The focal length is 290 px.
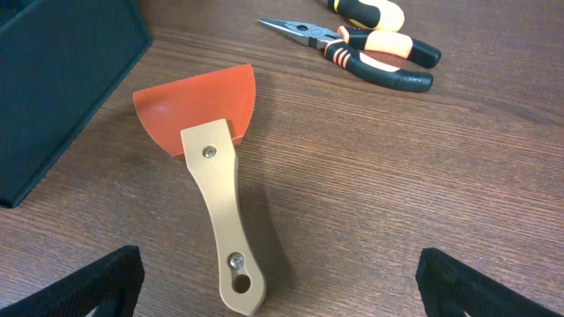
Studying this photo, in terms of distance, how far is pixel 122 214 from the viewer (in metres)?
0.193

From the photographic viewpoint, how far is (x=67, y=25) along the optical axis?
178 mm

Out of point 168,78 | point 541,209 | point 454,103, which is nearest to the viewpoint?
point 541,209

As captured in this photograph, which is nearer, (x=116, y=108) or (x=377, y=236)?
(x=377, y=236)

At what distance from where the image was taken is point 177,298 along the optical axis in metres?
0.167

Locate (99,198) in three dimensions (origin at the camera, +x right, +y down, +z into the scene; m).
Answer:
(-0.126, 0.029, 0.198)

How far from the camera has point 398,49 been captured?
9.87 inches

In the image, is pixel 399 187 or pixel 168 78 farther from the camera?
pixel 168 78

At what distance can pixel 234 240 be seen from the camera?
165 millimetres

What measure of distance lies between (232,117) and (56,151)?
0.129 m

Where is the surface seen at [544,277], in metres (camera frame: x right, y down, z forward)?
(0.156, 0.071, 0.167)

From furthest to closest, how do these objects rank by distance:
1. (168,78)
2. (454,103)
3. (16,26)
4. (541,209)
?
(168,78) → (454,103) → (541,209) → (16,26)

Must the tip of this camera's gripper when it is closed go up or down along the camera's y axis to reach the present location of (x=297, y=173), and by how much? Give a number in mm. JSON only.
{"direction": "up", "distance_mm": 23}

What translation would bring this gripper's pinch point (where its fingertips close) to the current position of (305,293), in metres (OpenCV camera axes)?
(0.015, 0.045, 0.072)

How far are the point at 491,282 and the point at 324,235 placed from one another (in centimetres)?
11.7

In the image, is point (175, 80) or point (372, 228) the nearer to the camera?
point (372, 228)

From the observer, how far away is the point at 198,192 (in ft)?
0.653

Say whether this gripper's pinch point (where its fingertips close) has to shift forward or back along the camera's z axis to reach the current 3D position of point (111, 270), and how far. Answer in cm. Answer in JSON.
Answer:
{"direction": "back", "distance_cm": 1.7}

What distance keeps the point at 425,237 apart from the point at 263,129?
0.134 m

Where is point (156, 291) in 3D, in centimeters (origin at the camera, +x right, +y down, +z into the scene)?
(-7.3, 8.0, 16.9)

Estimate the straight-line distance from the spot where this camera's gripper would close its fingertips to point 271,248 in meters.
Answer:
0.087

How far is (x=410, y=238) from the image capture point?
18.0 centimetres

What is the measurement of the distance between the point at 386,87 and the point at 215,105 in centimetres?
14.2

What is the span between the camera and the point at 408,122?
223 mm

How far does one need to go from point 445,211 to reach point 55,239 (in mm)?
258

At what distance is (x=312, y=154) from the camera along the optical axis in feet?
0.693

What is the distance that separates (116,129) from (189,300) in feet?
0.477
